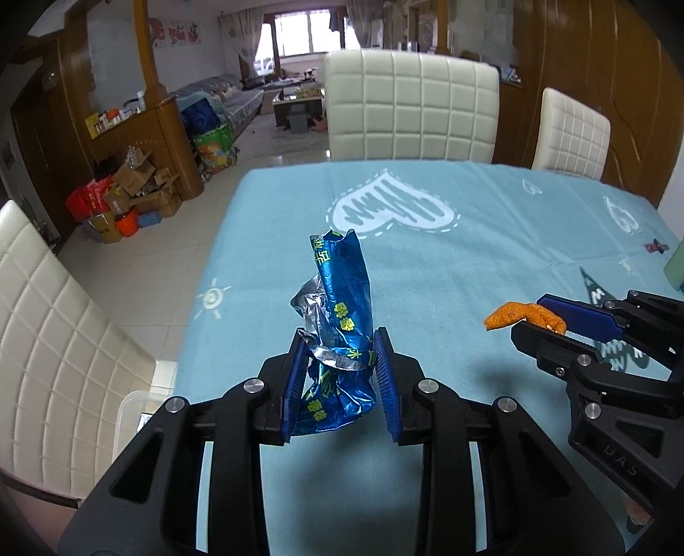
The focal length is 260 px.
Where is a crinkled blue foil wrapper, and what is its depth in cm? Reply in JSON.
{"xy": [333, 303], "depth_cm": 9.9}
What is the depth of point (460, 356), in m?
0.19
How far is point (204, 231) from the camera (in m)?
1.56
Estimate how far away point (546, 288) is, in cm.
22.4
